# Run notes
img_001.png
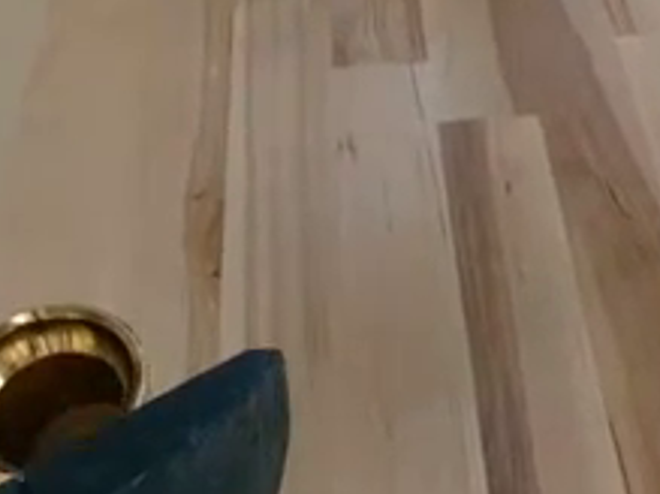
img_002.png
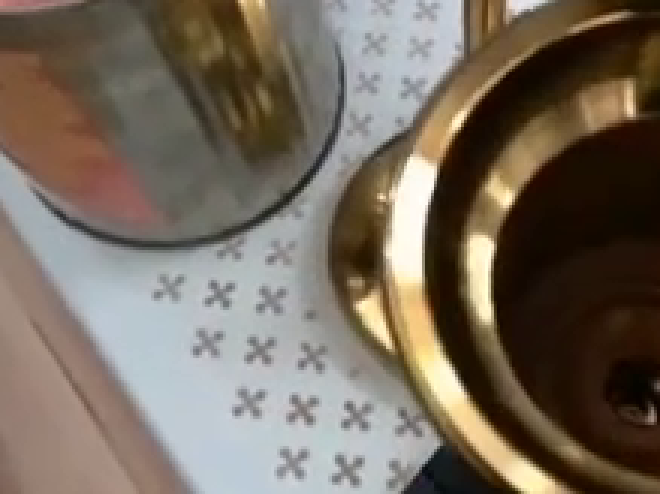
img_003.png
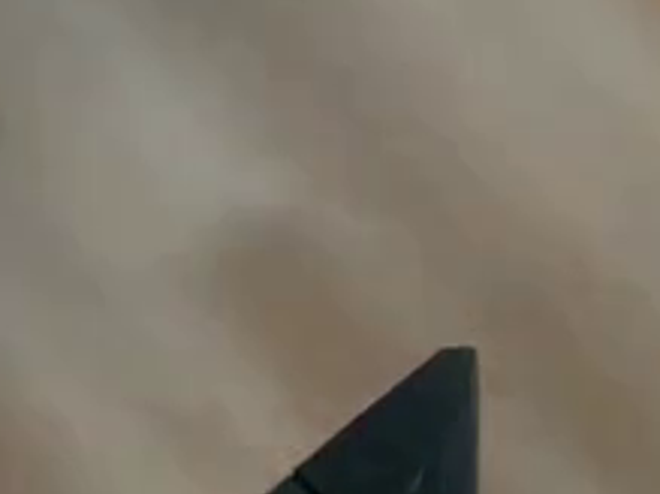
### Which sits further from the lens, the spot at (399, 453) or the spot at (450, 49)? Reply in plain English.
As for the spot at (450, 49) and the spot at (399, 453), the farther away is the spot at (450, 49).

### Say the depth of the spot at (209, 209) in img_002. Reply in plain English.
The spot at (209, 209) in img_002 sits 0.217 m from the camera.

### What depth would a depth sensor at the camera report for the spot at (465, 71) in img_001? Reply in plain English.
The depth at the spot at (465, 71) in img_001 is 0.438 m.

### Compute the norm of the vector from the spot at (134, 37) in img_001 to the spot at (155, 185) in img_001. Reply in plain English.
The real-world distance between the spot at (134, 37) in img_001 and the spot at (155, 185) in img_001 is approximately 0.094 m.

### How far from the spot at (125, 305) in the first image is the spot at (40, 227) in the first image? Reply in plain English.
The distance separating the spot at (40, 227) in the first image and the spot at (125, 305) in the first image is roughly 0.055 m.

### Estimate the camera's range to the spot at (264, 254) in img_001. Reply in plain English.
Looking through the camera, the spot at (264, 254) in img_001 is about 0.386 m away.

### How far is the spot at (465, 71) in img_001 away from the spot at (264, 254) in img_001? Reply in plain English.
Measured in 3D, the distance from the spot at (465, 71) in img_001 to the spot at (264, 254) in img_001 is 0.129 m.

